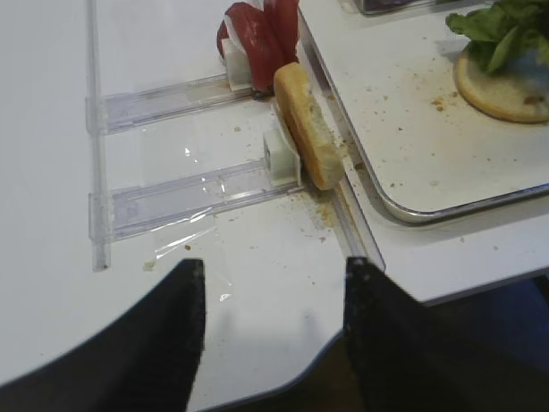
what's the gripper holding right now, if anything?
nothing, it's empty
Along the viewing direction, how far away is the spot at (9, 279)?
It's roughly 33.8 cm from the lens.
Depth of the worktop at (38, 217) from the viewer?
The camera is 36.5 cm from the worktop at (38, 217).
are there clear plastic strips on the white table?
yes, there are clear plastic strips lying on the table.
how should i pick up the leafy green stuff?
pinch it lightly so the leaves don't get crushed or torn.
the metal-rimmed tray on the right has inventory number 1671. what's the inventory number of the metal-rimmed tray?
the tray's inventory number is 1671.
